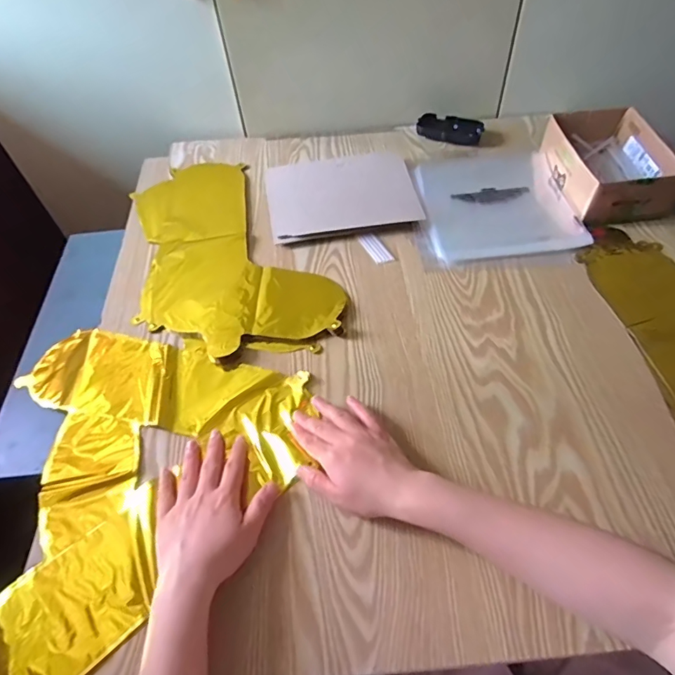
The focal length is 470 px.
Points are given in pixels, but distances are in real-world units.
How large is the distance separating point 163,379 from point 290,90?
0.551 meters

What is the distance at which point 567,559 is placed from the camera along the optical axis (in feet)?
1.165

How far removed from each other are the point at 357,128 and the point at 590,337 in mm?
549

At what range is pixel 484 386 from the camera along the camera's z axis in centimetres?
52.2

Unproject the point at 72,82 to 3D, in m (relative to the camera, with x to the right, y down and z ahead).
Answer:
(-0.486, -0.468, 0.857)

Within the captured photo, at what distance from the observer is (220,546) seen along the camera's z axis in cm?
39.7

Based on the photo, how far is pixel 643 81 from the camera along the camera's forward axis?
99.1cm

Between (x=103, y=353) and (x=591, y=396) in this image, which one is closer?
(x=591, y=396)

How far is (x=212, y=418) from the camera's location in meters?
0.513

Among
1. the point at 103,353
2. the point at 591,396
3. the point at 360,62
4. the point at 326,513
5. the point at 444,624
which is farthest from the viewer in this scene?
the point at 360,62

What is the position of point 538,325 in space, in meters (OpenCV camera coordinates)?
(0.248, -0.014, 0.574)

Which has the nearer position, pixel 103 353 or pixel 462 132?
pixel 103 353

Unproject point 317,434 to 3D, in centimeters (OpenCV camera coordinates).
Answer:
(-2.0, 9.9, 47.2)

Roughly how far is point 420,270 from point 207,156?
46.2cm

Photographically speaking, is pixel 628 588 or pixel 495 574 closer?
pixel 628 588

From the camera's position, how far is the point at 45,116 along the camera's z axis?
2.893 feet

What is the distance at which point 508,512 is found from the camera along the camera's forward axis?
38.0cm

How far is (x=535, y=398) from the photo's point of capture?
1.673 feet

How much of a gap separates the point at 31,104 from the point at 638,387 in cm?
107.9

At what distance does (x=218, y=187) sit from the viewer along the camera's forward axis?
760 millimetres

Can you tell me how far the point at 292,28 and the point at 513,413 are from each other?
0.667 metres

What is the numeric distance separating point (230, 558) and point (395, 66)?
801mm

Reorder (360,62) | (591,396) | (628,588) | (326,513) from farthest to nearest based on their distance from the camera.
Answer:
(360,62), (591,396), (326,513), (628,588)
